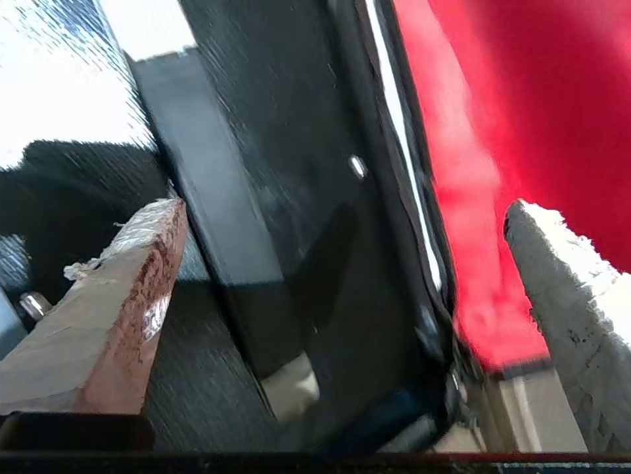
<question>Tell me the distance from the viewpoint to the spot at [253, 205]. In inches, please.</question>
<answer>7.4 inches.</answer>
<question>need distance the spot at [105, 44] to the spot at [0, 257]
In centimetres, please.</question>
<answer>8.9 centimetres.</answer>
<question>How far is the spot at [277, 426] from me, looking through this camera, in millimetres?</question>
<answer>224 millimetres.</answer>
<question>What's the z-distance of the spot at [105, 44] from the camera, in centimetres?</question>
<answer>16.1 centimetres.</answer>
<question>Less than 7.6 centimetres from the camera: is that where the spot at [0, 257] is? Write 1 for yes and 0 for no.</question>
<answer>0</answer>
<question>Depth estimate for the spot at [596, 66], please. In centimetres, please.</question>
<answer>19.8 centimetres.</answer>
